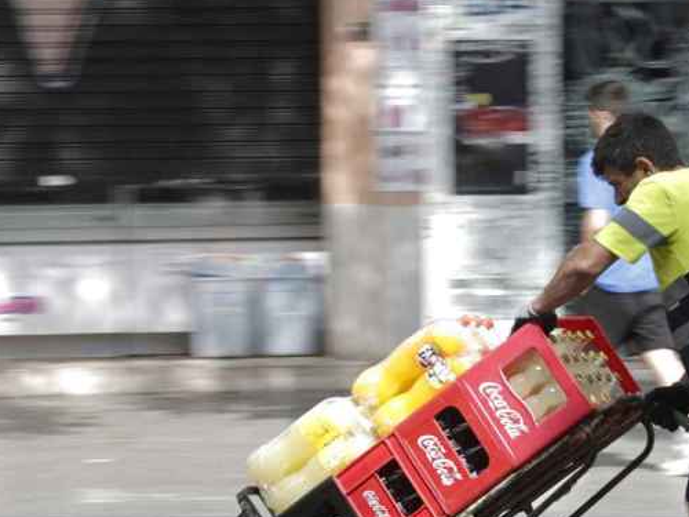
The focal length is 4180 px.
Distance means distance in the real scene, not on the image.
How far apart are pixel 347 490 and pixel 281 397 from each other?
13788mm

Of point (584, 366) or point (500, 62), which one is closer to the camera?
point (584, 366)

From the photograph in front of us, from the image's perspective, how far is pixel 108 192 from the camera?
26732 mm

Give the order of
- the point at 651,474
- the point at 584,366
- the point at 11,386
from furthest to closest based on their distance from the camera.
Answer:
the point at 11,386 > the point at 651,474 > the point at 584,366

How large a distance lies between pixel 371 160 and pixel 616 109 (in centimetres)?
625

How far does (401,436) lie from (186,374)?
14.4 meters

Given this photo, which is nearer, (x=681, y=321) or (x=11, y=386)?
(x=681, y=321)

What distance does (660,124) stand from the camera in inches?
479

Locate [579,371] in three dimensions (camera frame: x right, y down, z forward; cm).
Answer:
(65, 31, 1158)

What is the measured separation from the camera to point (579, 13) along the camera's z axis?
2609 centimetres

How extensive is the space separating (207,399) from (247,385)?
1.50 feet

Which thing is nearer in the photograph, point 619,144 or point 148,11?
point 619,144

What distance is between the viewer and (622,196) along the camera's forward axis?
12223mm

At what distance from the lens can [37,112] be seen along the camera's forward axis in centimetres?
2652

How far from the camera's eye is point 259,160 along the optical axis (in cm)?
2673

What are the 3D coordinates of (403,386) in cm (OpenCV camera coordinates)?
(16, 36, 1170)

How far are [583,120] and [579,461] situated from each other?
14.5 metres

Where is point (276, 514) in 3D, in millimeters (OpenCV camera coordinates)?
(-191, 719, 11721)

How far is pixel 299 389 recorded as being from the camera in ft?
83.8

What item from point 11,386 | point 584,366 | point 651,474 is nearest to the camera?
point 584,366

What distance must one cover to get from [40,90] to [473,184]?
285 cm

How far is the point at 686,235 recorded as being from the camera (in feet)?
38.4

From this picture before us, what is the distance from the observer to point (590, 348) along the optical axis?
11.8 metres
